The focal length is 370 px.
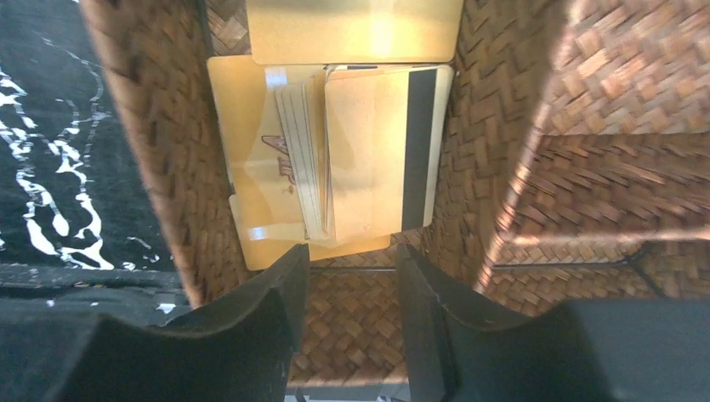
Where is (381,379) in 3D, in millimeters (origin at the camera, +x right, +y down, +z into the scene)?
(13, 88, 179)

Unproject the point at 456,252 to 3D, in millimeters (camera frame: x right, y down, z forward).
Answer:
(44, 23, 161)

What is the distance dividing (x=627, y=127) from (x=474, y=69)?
0.11m

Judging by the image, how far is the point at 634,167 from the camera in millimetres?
165

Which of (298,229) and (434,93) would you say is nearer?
(434,93)

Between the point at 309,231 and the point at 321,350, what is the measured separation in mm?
62

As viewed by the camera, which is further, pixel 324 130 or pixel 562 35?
pixel 324 130

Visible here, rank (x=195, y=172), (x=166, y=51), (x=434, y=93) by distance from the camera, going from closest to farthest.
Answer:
(x=166, y=51), (x=195, y=172), (x=434, y=93)

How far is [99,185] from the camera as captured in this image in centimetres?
19.3

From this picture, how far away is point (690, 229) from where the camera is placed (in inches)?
5.11

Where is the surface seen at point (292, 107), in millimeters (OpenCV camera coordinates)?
(-27, -40, 158)

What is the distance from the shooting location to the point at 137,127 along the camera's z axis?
0.308 feet

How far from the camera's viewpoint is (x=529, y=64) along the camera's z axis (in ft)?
0.34

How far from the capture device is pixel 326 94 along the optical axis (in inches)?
5.94

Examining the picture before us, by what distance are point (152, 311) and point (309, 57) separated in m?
0.21

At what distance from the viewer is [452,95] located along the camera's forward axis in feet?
0.54

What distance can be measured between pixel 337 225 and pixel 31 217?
169 mm

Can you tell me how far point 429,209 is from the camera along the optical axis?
0.20 m

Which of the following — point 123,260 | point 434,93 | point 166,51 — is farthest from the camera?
point 123,260

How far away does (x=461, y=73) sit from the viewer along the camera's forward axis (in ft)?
0.51

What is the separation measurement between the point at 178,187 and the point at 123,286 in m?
0.17

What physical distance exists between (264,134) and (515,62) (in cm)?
10.5
